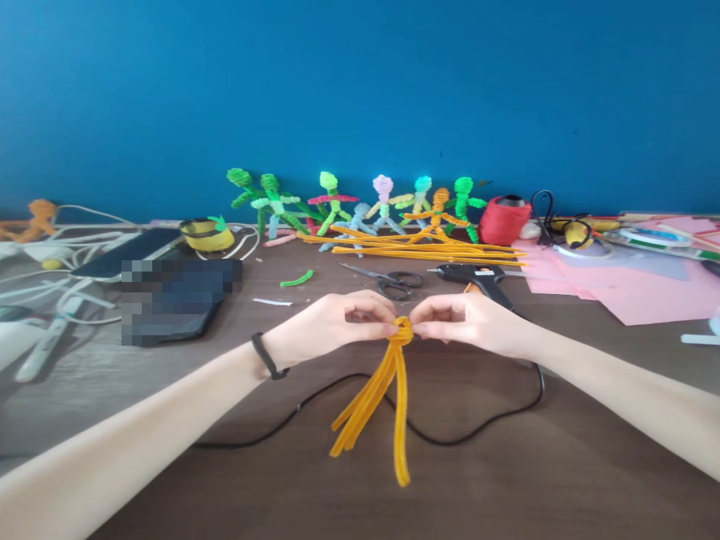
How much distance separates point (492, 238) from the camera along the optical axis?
0.366m

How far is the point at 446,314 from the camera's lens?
231mm

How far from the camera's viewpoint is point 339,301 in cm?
21.3

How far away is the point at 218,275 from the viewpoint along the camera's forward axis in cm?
35.3

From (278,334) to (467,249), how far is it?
31.0cm

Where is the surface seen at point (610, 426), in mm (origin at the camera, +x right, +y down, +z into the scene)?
(212, 177, 170)

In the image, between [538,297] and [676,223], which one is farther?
[676,223]

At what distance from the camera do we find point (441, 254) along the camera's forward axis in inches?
14.38

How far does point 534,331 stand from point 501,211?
9.80 inches

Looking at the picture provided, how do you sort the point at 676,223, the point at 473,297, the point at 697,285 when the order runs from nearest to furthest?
the point at 473,297, the point at 697,285, the point at 676,223

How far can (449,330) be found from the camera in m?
0.191

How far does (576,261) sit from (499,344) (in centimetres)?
28.1

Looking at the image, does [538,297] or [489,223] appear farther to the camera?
[489,223]

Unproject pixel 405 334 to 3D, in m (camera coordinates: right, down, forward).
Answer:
(0.042, 0.076, 0.209)

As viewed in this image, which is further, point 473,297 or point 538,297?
point 538,297

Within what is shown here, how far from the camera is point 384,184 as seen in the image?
1.215 ft

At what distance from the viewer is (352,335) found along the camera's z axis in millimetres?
192

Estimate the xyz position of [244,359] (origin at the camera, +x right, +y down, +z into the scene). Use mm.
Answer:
(-79, 84, 183)

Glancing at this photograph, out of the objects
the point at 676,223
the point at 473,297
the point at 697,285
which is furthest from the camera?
the point at 676,223

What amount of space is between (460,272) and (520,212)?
15.5 centimetres

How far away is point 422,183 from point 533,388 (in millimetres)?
373

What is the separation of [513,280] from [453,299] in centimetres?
17.4

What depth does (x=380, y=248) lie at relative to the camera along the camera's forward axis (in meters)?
0.379
